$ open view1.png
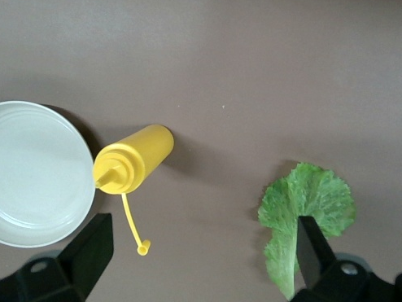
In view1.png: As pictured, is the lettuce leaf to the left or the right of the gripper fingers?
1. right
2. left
1
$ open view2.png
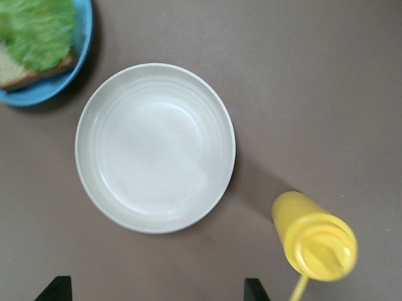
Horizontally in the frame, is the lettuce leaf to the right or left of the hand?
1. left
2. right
1
